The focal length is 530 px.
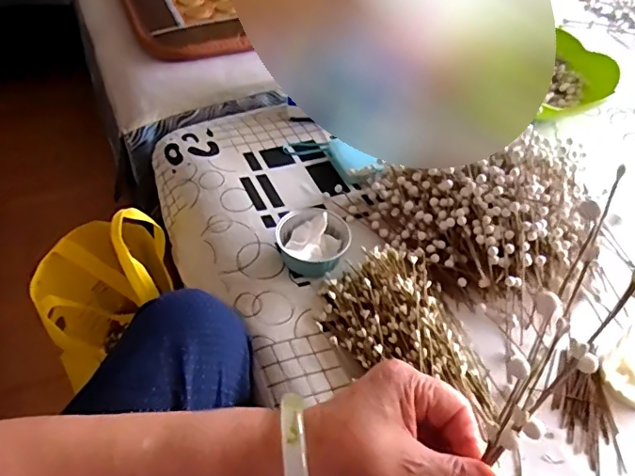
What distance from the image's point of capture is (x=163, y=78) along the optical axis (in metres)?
0.809

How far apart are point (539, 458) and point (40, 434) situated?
1.318 feet

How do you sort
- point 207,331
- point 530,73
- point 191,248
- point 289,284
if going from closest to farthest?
point 207,331
point 289,284
point 191,248
point 530,73

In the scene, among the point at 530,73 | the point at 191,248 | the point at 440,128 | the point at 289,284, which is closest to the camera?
the point at 289,284

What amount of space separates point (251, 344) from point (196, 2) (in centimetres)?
69.2

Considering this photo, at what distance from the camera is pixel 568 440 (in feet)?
1.585

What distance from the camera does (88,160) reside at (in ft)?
4.497

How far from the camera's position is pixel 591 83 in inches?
31.80

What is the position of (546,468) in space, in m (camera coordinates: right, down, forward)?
(0.199, 0.201, 0.463)

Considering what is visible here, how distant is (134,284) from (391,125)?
0.466 m

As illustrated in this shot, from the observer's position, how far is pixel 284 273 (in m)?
0.588

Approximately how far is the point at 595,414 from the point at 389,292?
0.222 meters

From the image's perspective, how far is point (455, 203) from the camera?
1.952 ft

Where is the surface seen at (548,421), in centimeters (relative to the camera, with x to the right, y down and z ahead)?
(21.6, 17.2, 49.7)

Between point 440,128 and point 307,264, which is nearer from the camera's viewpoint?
point 307,264

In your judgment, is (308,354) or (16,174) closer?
(308,354)

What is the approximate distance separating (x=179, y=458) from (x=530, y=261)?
0.419 m

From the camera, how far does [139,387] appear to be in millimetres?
414

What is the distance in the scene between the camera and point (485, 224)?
569 millimetres

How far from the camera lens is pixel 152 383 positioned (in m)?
0.420

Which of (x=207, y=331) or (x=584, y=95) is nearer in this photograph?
(x=207, y=331)

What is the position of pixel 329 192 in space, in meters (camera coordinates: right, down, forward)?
(0.015, -0.058, 0.672)

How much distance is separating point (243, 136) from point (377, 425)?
0.552 metres
